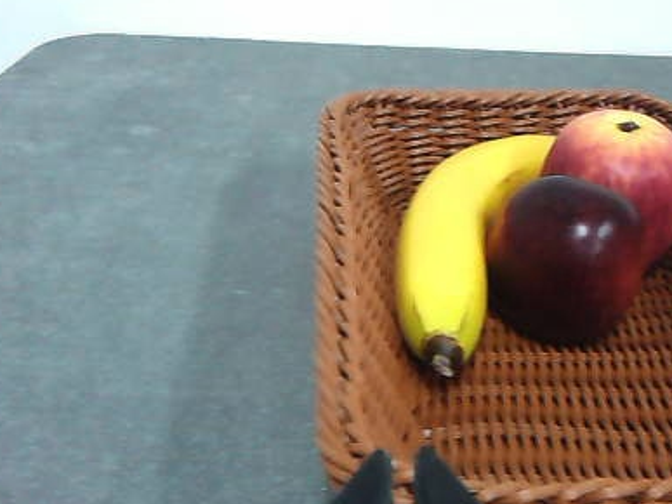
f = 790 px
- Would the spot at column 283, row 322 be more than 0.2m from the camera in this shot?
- Yes.
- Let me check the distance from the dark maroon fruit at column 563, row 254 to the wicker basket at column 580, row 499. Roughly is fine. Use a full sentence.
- distance from the dark maroon fruit at column 563, row 254 to the wicker basket at column 580, row 499 is roughly 0.13m
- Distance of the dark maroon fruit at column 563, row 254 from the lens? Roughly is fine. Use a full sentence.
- Along the camera's viewing axis, the dark maroon fruit at column 563, row 254 is 0.29m out.
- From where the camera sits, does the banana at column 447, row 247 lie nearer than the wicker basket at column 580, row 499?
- No.
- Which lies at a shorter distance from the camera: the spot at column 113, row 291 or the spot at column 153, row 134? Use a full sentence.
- Depth-wise, of the spot at column 113, row 291 and the spot at column 153, row 134, the nearer is the spot at column 113, row 291.
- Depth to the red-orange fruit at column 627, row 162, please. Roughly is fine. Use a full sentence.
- The red-orange fruit at column 627, row 162 has a depth from the camera of 0.33m.
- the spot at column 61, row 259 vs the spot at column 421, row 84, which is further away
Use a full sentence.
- Of the spot at column 61, row 259 and the spot at column 421, row 84, the more distant from the viewpoint is the spot at column 421, row 84.
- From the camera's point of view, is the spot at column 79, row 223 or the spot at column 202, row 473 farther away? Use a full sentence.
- Between the spot at column 202, row 473 and the spot at column 79, row 223, the greater distance from the camera belongs to the spot at column 79, row 223.
